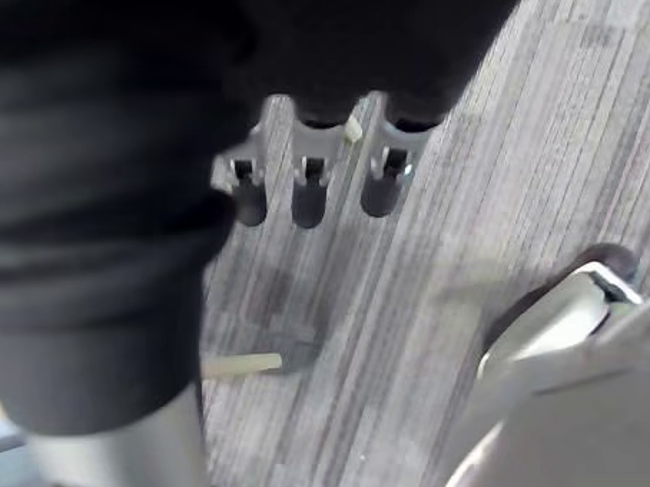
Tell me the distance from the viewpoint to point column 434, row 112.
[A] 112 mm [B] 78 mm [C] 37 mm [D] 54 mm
A
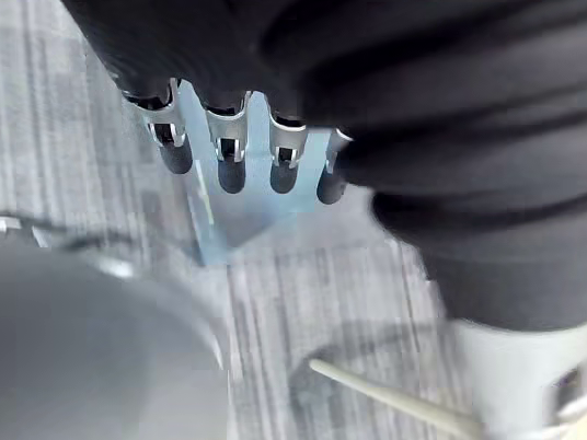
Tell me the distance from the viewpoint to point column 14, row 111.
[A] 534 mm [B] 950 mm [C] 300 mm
A
